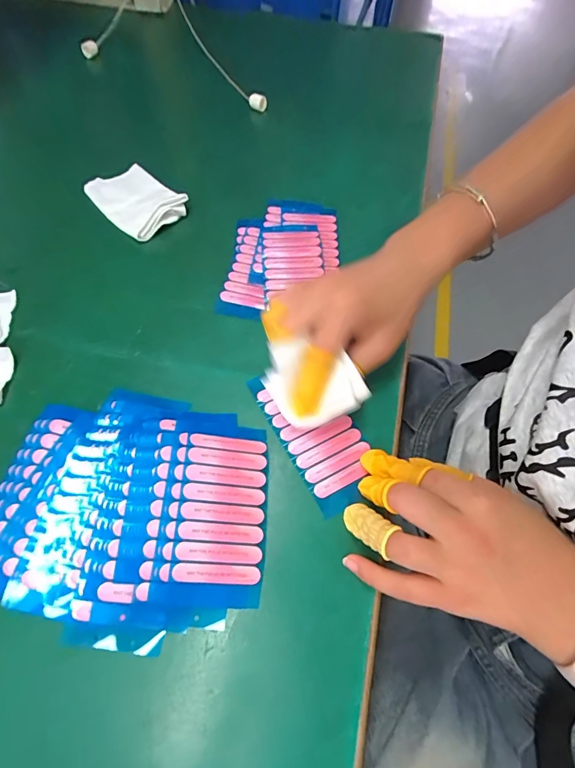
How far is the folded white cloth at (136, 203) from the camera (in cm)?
38.9
